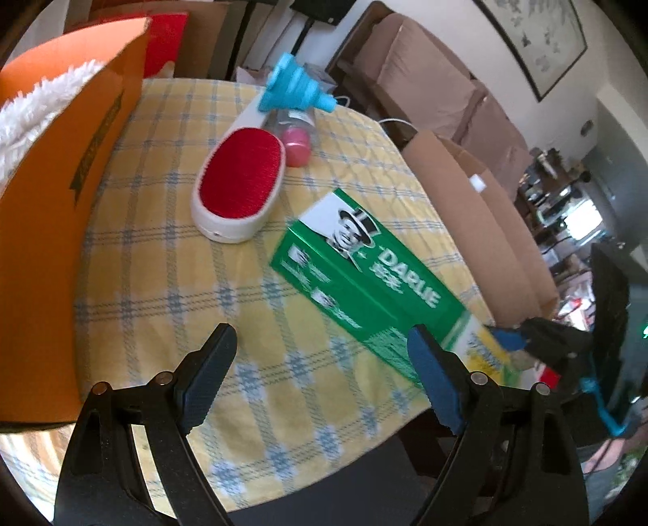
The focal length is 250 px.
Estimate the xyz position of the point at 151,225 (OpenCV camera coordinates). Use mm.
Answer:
(-107, -22, 129)

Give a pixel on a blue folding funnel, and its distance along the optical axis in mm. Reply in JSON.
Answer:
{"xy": [298, 87], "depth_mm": 185}

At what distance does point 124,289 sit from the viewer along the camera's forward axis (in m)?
0.104

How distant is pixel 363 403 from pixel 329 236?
0.102 m

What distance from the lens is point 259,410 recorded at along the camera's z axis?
0.107 meters

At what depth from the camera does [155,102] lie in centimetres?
17.9

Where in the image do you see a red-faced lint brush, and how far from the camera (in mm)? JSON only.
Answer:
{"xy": [239, 186], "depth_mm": 144}

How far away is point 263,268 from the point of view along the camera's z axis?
0.152 metres

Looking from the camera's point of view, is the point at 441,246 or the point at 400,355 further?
the point at 441,246

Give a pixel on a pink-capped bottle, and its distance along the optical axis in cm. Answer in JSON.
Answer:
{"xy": [298, 144], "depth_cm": 19.2}

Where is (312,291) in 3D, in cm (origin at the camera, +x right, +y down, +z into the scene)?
(-0.6, 1.8, 14.7)

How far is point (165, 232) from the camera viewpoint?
0.132 metres

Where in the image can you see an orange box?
[61, 211]

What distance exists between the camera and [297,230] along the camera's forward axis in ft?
0.421

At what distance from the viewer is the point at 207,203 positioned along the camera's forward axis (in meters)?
0.128

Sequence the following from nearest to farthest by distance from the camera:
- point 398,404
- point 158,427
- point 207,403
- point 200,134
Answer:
point 158,427, point 207,403, point 398,404, point 200,134

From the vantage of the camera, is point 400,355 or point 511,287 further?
point 511,287

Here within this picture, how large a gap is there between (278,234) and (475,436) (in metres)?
0.158

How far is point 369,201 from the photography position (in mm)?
242

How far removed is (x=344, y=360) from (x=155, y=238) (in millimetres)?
138

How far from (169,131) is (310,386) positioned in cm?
23.0
